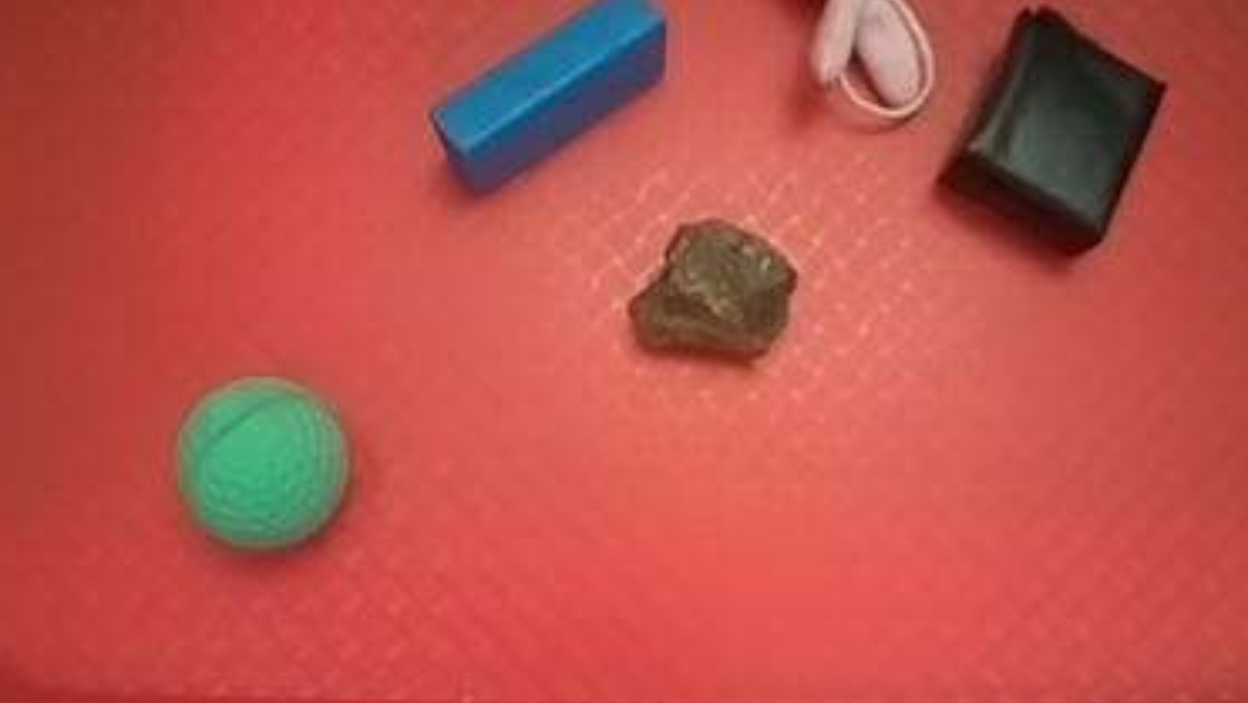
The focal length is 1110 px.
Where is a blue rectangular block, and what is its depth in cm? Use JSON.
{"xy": [546, 89], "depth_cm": 26.3}
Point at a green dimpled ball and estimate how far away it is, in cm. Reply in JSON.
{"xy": [264, 462], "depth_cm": 25.0}
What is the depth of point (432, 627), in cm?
28.0
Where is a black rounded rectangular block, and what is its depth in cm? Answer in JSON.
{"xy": [1057, 129], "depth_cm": 27.2}
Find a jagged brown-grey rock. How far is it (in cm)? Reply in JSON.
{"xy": [711, 287], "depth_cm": 26.1}
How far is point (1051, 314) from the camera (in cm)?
28.6
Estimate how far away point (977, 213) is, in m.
0.29
